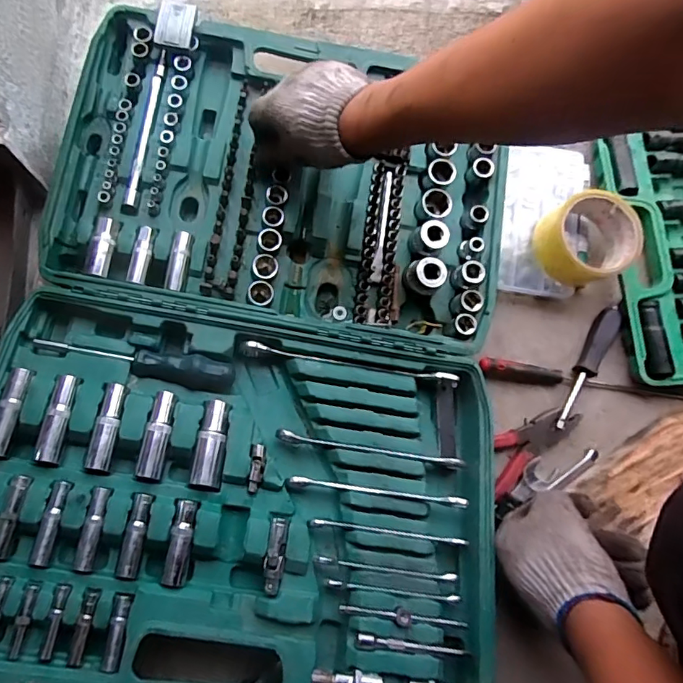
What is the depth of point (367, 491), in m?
0.445
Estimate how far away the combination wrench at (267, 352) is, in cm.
49.3
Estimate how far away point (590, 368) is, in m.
0.507
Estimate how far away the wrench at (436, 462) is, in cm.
45.2
